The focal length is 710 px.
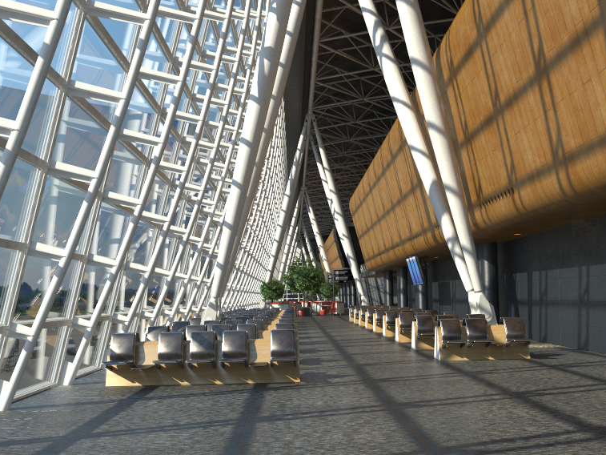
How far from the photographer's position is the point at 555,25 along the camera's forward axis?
11949mm

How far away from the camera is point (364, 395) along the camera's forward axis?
990 cm

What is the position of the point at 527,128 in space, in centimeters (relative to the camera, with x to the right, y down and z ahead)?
(443, -194, 1426)

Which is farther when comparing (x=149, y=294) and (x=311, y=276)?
(x=311, y=276)

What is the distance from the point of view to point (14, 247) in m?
8.90

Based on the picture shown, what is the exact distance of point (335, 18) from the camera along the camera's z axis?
124ft

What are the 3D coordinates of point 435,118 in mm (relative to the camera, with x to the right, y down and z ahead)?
(3486, -2854, 18892)

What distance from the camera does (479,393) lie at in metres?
9.84

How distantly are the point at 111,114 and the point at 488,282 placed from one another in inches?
576

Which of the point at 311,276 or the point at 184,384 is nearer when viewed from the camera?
the point at 184,384

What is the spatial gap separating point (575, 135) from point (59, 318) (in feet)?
30.1

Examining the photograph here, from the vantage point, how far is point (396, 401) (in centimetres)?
924

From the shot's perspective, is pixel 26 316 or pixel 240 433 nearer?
pixel 240 433

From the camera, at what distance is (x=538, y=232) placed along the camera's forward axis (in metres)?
19.7

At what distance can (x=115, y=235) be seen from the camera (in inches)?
543

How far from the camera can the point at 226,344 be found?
11720 millimetres

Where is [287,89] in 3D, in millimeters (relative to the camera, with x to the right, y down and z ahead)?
(-940, -8364, 43601)

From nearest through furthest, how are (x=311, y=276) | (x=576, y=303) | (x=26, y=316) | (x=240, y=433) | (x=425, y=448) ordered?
(x=425, y=448), (x=240, y=433), (x=26, y=316), (x=576, y=303), (x=311, y=276)

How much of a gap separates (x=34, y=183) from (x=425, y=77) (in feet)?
39.6

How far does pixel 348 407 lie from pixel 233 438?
2.27 m

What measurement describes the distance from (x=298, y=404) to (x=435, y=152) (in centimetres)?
1151

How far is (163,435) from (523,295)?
633 inches

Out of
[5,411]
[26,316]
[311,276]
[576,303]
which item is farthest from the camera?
[311,276]
